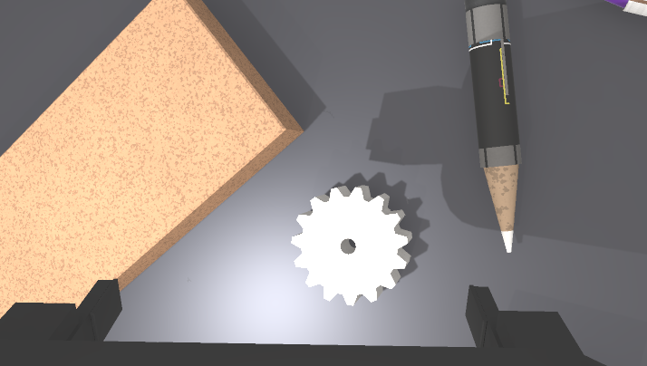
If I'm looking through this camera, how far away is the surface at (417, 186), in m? 0.237 m
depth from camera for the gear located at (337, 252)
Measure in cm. 23.2 cm
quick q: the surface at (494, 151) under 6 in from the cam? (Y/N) N
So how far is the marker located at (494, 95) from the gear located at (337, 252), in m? 0.090 m
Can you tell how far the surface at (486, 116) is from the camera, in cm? 21.3 cm
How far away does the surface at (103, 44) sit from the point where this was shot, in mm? 276 mm
